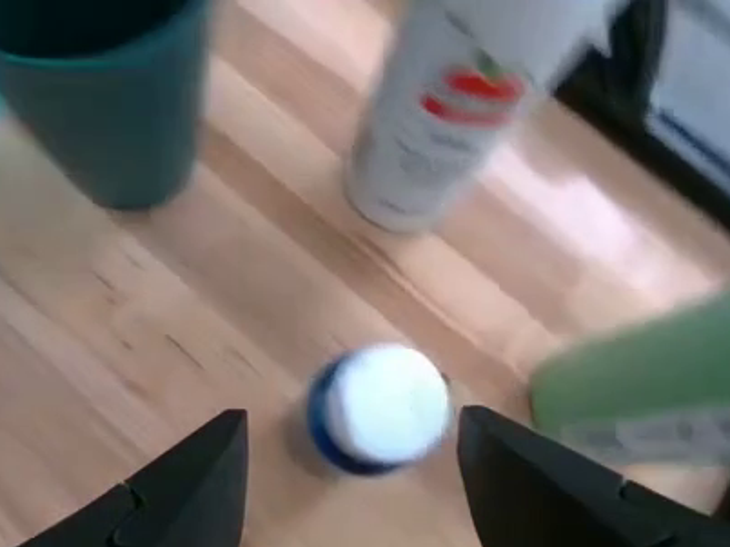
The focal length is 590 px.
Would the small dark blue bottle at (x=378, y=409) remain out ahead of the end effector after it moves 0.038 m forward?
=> No
